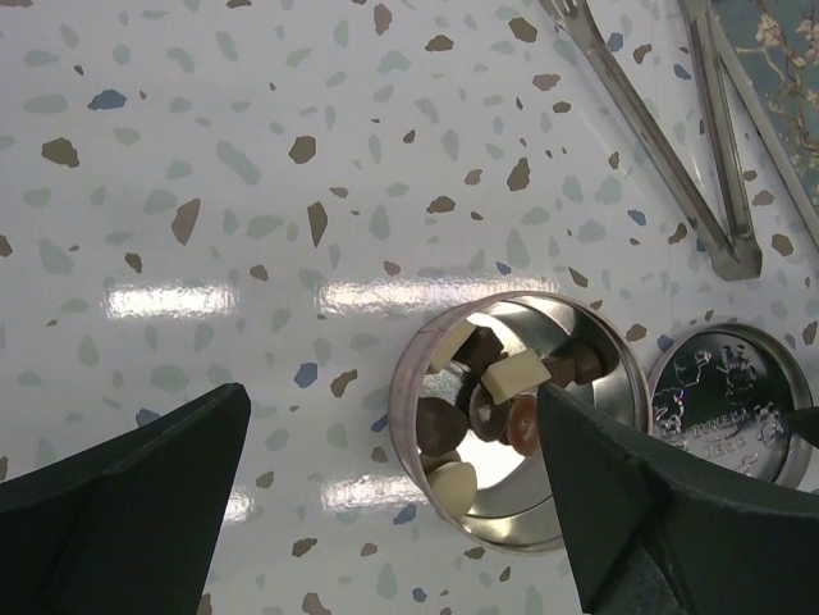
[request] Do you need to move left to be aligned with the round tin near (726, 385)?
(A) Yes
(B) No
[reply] (B)
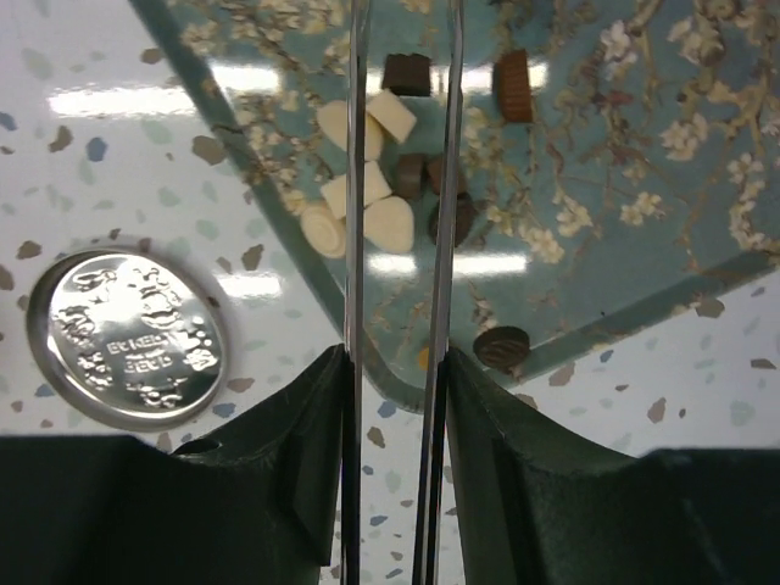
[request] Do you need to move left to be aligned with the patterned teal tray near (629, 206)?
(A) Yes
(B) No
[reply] (B)
